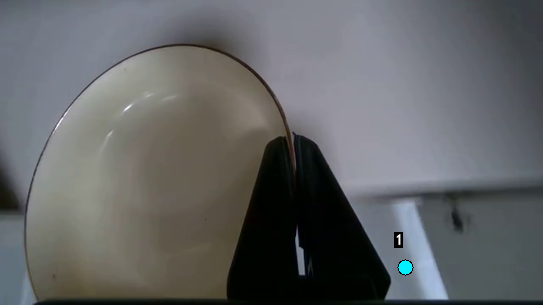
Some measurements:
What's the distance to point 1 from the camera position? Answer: approx. 20.7 in
